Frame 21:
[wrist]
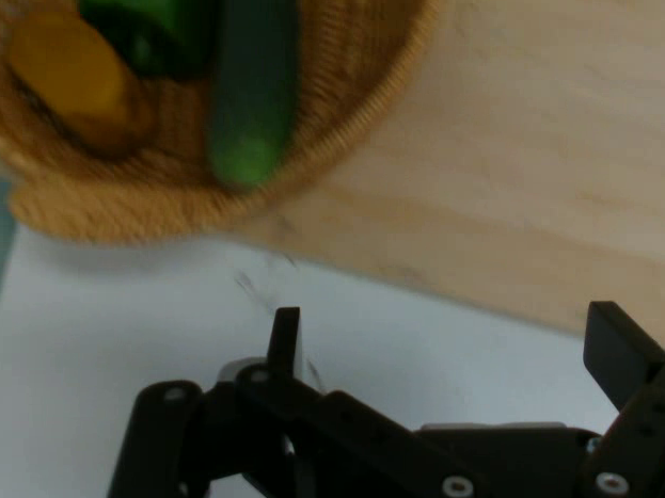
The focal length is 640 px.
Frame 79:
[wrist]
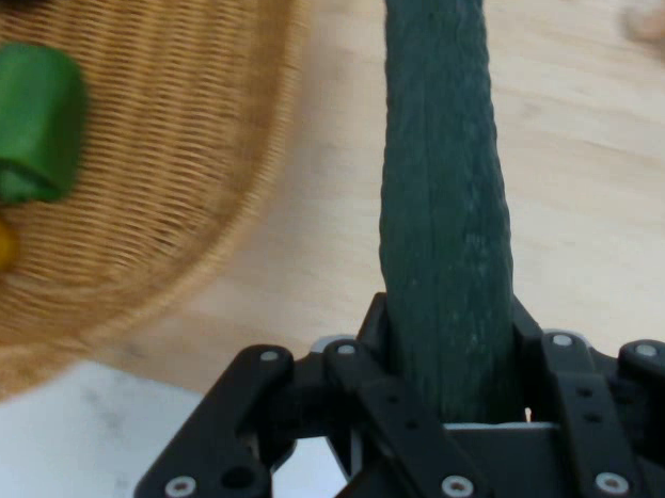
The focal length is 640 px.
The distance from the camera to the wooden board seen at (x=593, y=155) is 40 centimetres.
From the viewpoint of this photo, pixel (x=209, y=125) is 41 centimetres away.
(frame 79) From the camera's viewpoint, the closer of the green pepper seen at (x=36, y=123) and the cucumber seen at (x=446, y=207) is the cucumber.
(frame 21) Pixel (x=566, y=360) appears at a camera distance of 33 centimetres.
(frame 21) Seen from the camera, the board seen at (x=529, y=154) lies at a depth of 35 centimetres.
